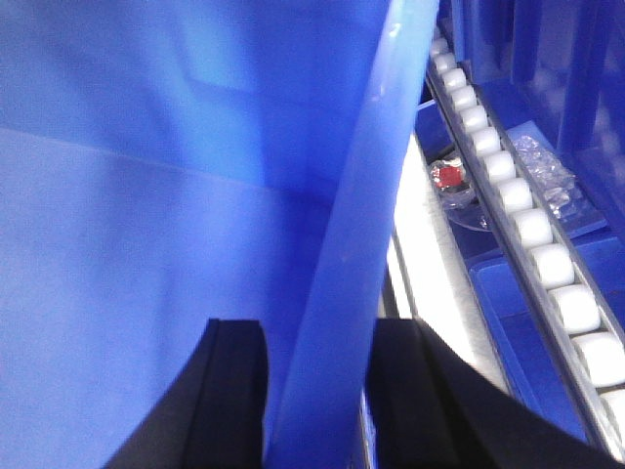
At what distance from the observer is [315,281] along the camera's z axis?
109mm

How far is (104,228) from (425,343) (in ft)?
0.833

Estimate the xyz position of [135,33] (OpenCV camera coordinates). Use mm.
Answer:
(-81, -86, 226)

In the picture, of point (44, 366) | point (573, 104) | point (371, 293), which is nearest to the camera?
point (371, 293)

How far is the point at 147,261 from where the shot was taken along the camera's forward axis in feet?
0.961

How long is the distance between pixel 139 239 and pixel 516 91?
351 mm

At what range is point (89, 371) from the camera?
263 millimetres

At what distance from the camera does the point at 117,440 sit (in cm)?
24.8

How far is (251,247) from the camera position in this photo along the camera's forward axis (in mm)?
299

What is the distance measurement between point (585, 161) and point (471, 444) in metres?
0.326

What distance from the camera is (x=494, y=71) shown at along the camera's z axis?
1.545 ft

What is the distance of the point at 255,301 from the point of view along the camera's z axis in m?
0.283

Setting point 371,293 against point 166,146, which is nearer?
point 371,293

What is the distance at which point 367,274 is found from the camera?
0.109 meters

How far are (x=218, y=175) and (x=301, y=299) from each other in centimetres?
10.1

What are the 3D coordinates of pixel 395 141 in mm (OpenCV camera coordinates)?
(23, -21, 130)

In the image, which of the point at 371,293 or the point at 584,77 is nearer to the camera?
the point at 371,293

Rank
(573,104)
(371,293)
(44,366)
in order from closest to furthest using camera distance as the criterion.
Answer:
(371,293), (44,366), (573,104)

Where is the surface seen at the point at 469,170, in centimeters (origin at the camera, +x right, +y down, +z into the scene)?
(15.2, -4.6, 46.3)

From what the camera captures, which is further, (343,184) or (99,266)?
(99,266)

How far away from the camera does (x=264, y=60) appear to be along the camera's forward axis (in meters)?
0.224

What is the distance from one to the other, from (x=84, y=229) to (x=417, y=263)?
221 mm

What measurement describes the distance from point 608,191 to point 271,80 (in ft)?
0.770
